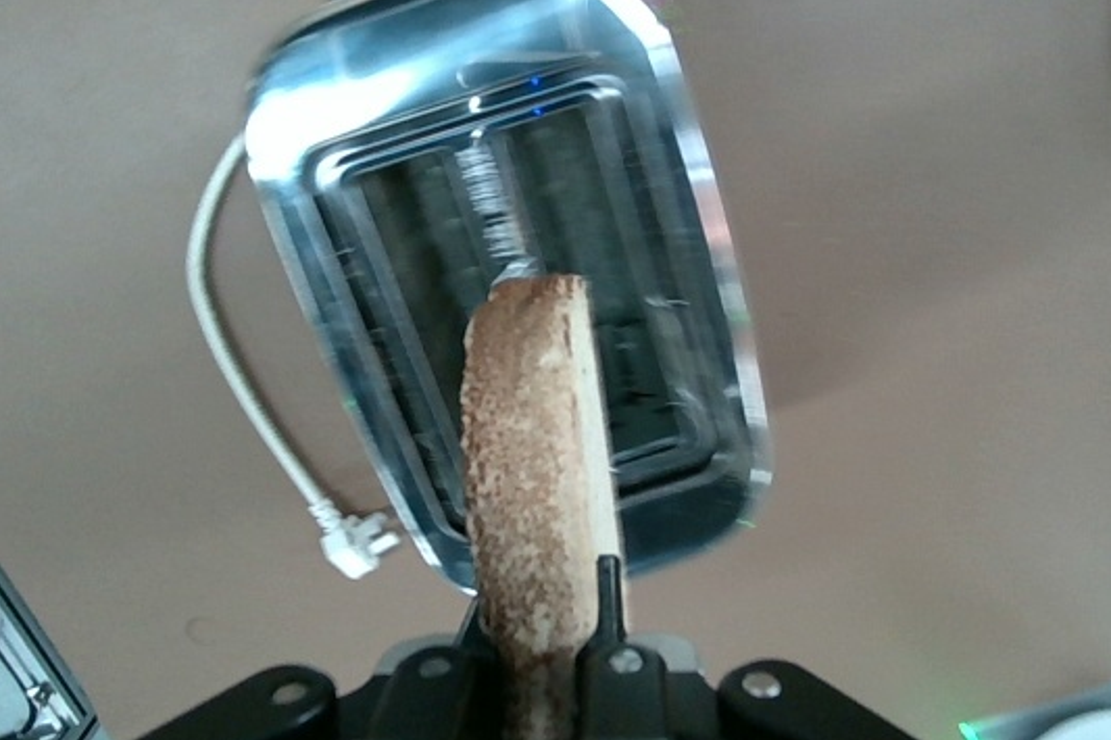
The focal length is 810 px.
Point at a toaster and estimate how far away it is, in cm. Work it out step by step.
Location: (476, 121)
Opposite edges: (320, 335), (722, 209)
Size in the image = √((722 - 320)² + (335 - 209)²) = 421 px
Real size ≈ 15.2 cm
Distance from the camera = focal length × real size / size in the image = 810 × 15.2 / 421 = 29.2 cm
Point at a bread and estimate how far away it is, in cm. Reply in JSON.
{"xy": [536, 428], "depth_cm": 14.1}
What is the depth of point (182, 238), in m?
0.455
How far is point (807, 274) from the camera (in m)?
0.492
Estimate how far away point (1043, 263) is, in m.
0.502
